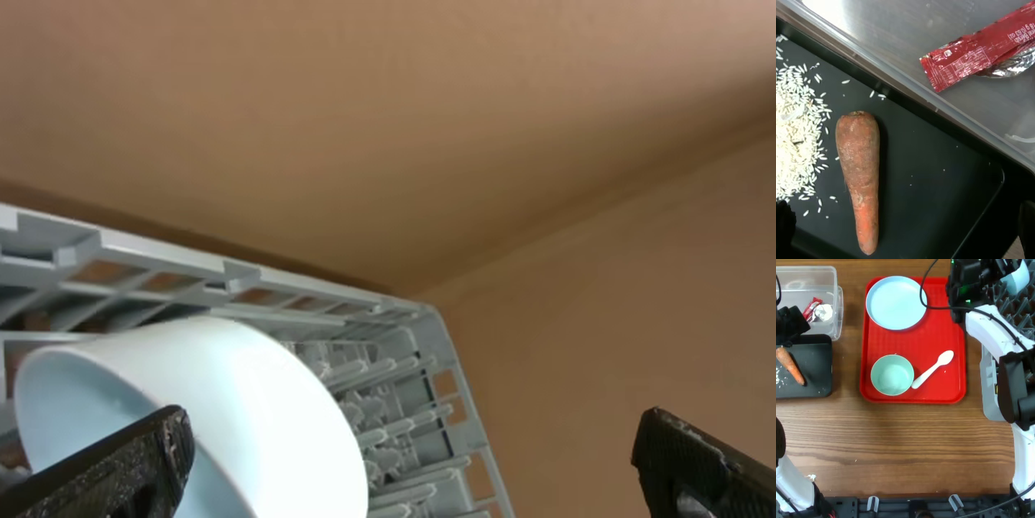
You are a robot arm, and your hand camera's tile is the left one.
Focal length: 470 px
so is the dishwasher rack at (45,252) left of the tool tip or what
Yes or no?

yes

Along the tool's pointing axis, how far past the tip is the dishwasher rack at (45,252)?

0.093 m in the pointing direction.

